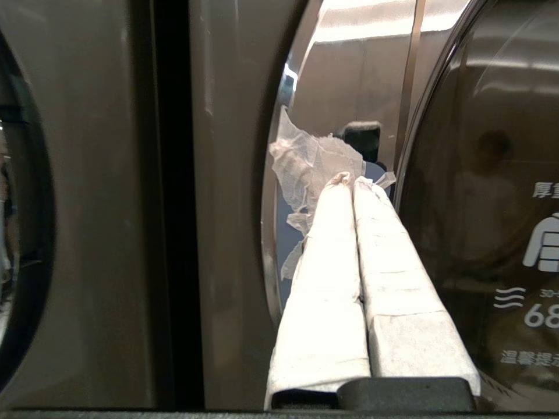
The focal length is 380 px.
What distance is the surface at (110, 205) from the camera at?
12 inches, roughly.

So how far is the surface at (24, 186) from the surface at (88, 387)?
Close to 7 inches.

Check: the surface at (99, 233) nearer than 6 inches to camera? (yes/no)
No.

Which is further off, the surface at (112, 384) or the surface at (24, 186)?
The more distant is the surface at (112, 384).

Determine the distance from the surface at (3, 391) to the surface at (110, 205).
Best guess: 7 inches.

